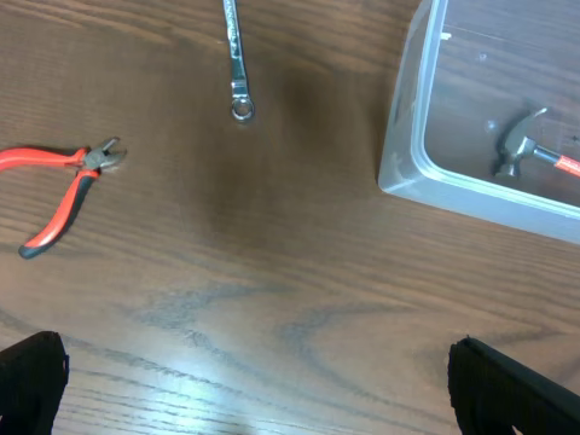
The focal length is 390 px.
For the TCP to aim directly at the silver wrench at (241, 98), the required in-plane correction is 1 cm to the left and 2 cm up.
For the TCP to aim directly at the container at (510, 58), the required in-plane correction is 22 cm to the right and 5 cm up.
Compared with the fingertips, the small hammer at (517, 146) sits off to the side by 21 cm to the right.
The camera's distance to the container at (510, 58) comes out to 34 cm.
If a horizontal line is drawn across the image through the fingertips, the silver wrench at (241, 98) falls above it.
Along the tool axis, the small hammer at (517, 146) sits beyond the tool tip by 23 cm.
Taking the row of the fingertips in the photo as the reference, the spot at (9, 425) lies below it.
